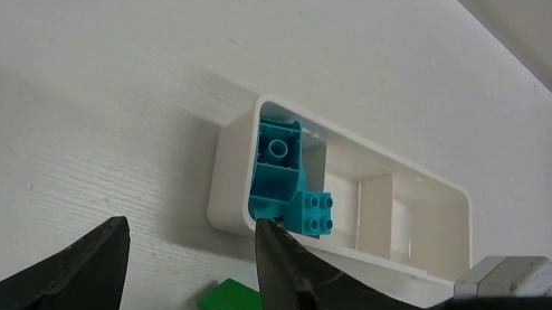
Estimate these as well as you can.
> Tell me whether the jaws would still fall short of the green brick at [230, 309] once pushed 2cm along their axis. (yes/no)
yes
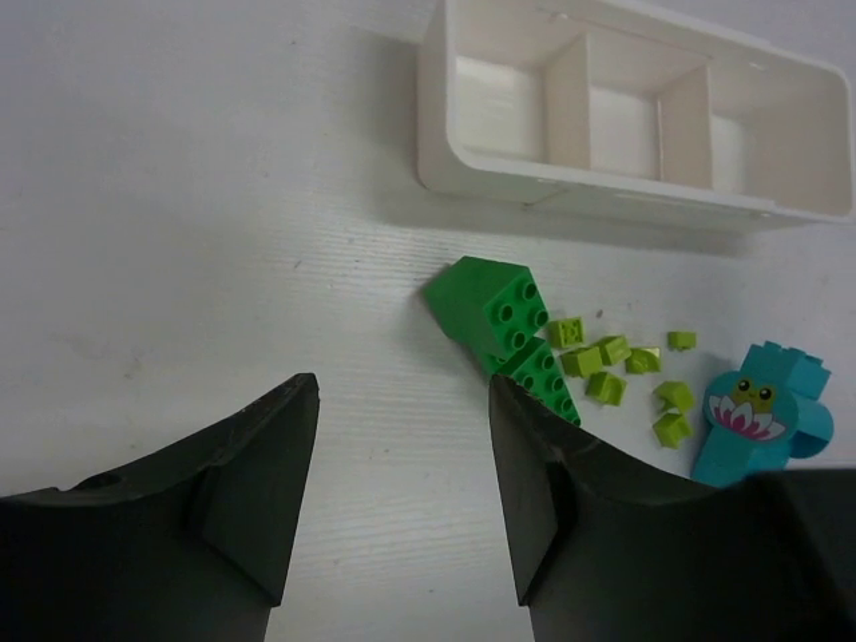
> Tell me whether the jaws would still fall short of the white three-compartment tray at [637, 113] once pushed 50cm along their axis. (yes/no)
no
